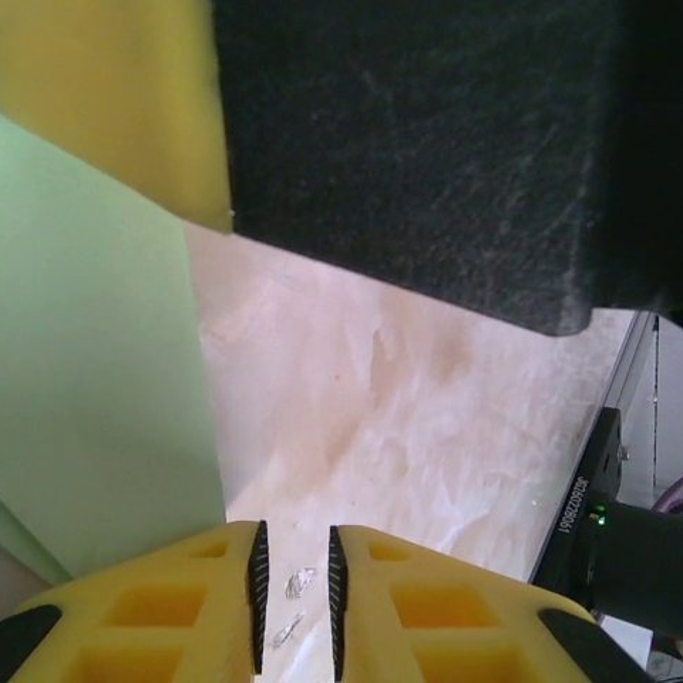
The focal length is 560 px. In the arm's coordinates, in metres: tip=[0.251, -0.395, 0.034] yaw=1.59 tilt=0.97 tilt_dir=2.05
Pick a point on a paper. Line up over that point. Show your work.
Paper: at (22, 302)
Going straight down, the gripper lands at: (226, 524)
Offset right in the picture ≈ -0.037 m
Offset up in the picture ≈ 0.042 m
Picture right, in the arm's axes = (cos(yaw), sin(yaw)) = (cos(1.59), sin(1.59)) = (-0.019, 1.000)
Picture up, in the arm's axes = (-sin(yaw), cos(yaw)) = (-1.000, -0.019)
Move = offset right × picture right + offset up × picture up = -0.037 × (-0.019, 1.000) + 0.042 × (-1.000, -0.019) = (-0.041, -0.038) m
Goal = tip + move = (0.251, -0.395) + (-0.041, -0.038) = (0.210, -0.433) m
Distance to move = √((-0.041)² + (-0.038)²) = 0.056 m
Lined up to begin with (within 0.02 m)? 0.056 ≥ 0.02, so no
